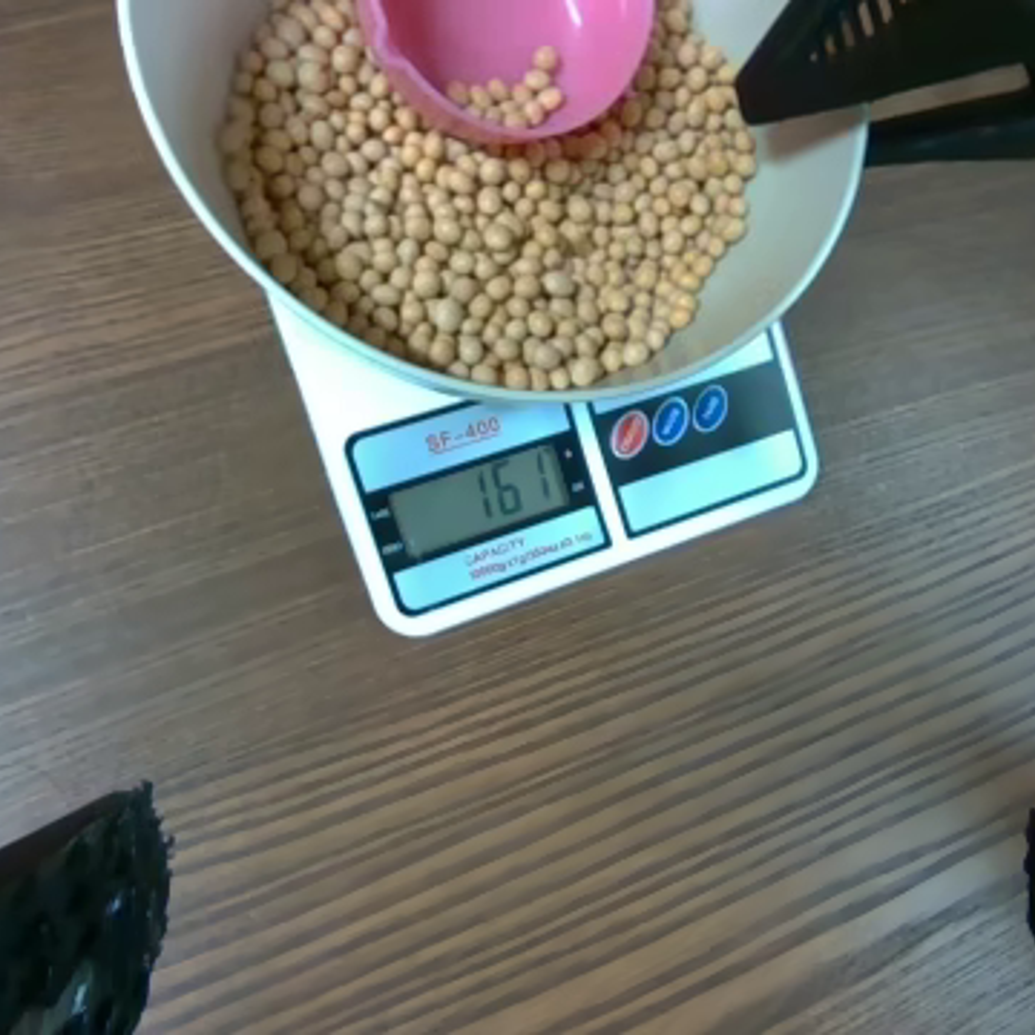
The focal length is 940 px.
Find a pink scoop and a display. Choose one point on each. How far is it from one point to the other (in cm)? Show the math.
Pink scoop: at (441, 41), depth ≈ 25.3 cm
Display: at (507, 490), depth ≈ 28.2 cm
Gap across the image ≈ 12.2 cm
Depth gap = 28.2 - 25.3 = 2.9 cm
Distance = sqrt(gap across the image^2 + depth gap^2) = sqrt(12.2^2 + 2.9^2) = 12.5 cm
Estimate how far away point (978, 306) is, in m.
0.358
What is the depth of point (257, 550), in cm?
27.7
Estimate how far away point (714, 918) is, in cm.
30.6
